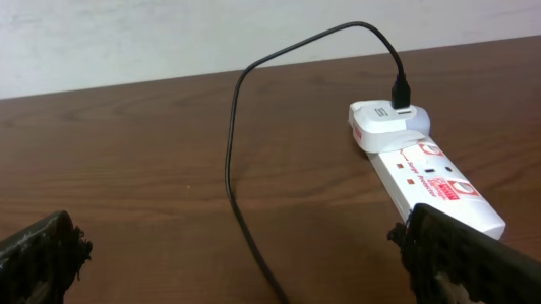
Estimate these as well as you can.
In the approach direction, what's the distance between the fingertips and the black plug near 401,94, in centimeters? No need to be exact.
Only counting the approach direction, the black plug near 401,94 is forward of the fingertip plane by 24 centimeters.

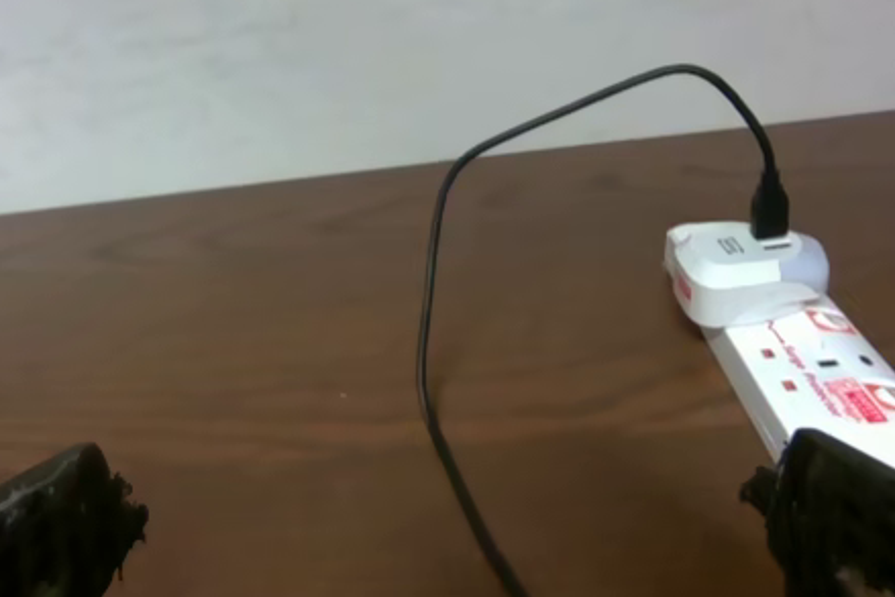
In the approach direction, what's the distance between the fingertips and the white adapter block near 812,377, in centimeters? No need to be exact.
Only counting the approach direction, the white adapter block near 812,377 is forward of the fingertip plane by 18 centimeters.

